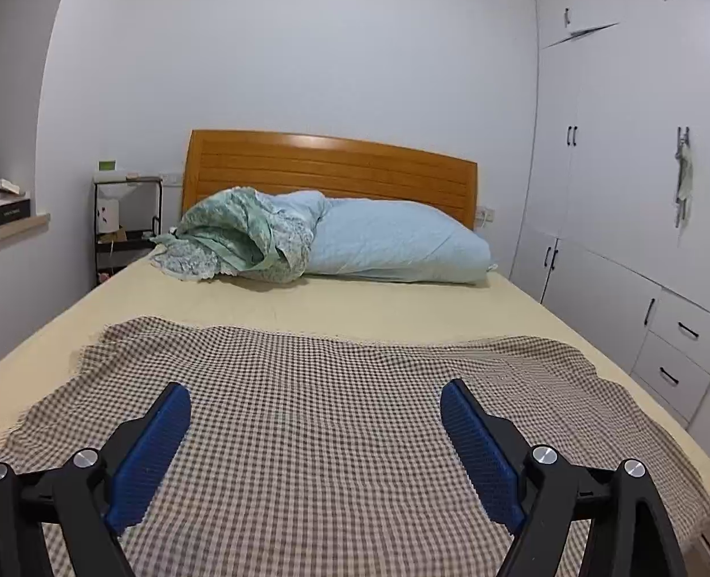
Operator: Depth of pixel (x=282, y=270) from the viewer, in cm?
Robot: 118 centimeters
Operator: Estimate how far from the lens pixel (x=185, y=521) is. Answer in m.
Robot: 0.33 meters
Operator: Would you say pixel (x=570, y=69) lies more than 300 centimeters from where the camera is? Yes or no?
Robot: no
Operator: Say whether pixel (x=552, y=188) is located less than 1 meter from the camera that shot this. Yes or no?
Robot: no
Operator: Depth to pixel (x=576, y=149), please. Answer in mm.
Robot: 1650 millimeters
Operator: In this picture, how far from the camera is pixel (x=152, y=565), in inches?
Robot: 10 inches
